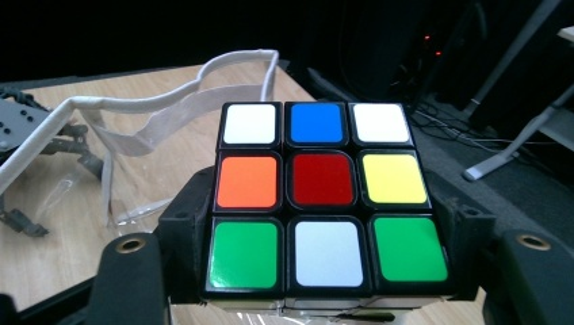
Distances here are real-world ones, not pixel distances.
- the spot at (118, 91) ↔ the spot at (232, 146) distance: 511 millimeters.
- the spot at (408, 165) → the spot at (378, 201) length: 15 millimeters.
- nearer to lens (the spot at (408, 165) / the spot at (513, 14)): The spot at (408, 165).
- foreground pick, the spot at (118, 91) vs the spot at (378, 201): The spot at (378, 201).
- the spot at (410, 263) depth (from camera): 68 millimeters.
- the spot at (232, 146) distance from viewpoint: 87 millimeters.
